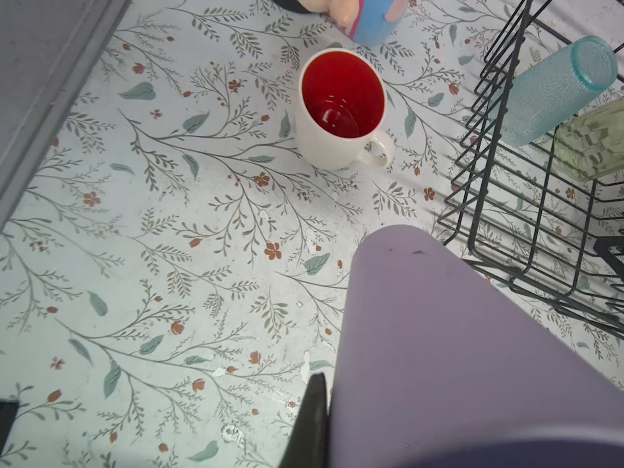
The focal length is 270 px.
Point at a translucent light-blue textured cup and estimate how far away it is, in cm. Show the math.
Location: (567, 80)
Endpoints: (536, 64), (571, 116)
Apparent size = sqrt((571 - 536)^2 + (116 - 64)^2) = 63 px
Physical size: about 6.5 cm
Depth = focal length * physical size / apparent size = 270 * 6.5 / 63 = 27.9 cm
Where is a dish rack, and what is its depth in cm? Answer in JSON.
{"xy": [530, 219], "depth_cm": 37.5}
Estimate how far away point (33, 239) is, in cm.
24.7
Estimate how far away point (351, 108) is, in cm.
30.9
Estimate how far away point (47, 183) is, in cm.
25.5
